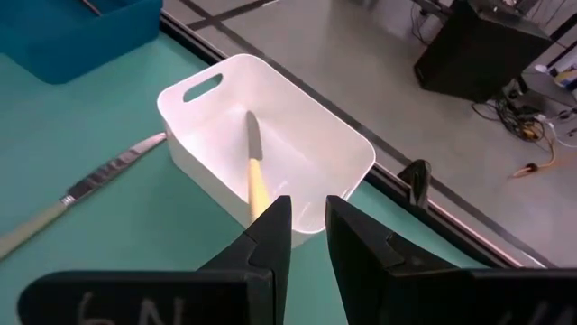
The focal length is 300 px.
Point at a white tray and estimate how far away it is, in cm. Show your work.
Position in the image: (343, 149)
Opposite edges: (213, 200), (298, 87)
Apparent span = sqrt((298 - 213)^2 + (200 - 87)^2) = 141 px
True span ≈ 15.2 cm
Distance from the camera = focal length * true span / apparent span = 300 * 15.2 / 141 = 32.3 cm
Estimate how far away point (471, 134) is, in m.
2.010
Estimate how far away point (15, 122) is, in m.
0.301
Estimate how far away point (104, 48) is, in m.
0.358
